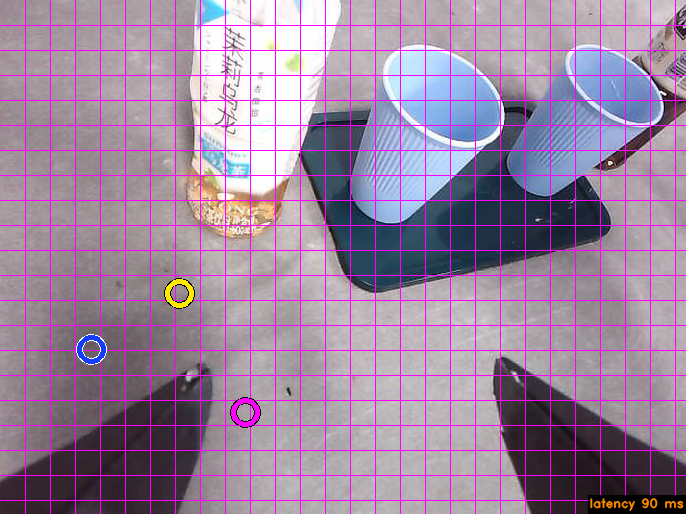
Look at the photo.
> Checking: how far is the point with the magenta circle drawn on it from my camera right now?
296 millimeters
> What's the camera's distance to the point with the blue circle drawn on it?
289 millimeters
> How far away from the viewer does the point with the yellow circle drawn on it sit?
319 millimeters
